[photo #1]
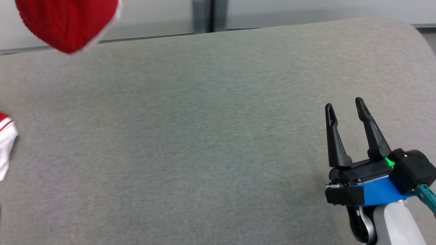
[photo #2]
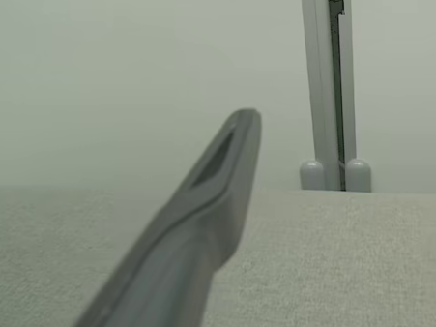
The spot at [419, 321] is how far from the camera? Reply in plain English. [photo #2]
Around 266 mm.

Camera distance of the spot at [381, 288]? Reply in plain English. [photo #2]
294 mm, roughly.

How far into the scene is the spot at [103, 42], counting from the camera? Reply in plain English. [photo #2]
Its depth is about 752 mm.

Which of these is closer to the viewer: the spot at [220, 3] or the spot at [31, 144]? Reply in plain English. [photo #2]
Going with the spot at [220, 3].

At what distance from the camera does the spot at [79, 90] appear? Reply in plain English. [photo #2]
Close to 813 mm.

